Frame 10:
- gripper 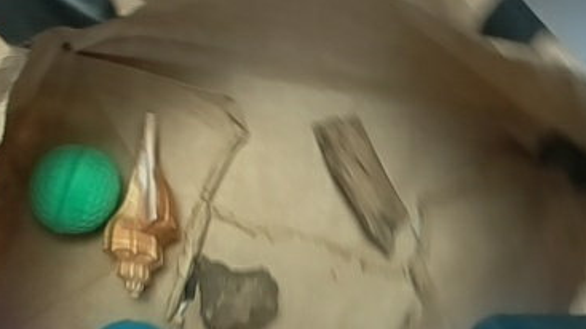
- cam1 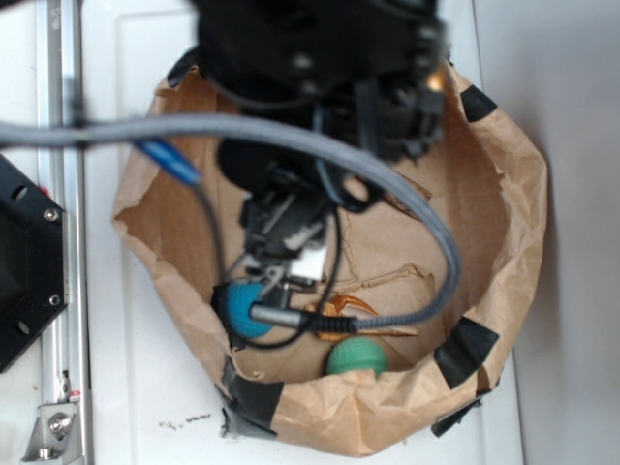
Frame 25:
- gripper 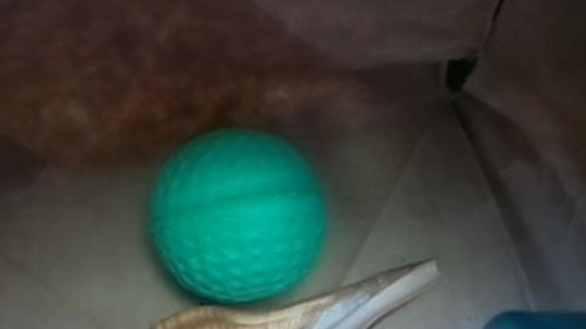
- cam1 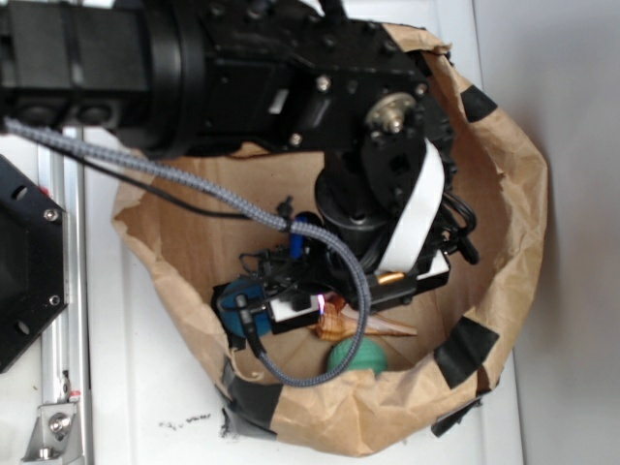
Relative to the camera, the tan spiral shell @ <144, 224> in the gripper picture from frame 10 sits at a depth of 22.8 centimeters.
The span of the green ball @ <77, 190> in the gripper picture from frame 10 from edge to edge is 4.0 centimeters.
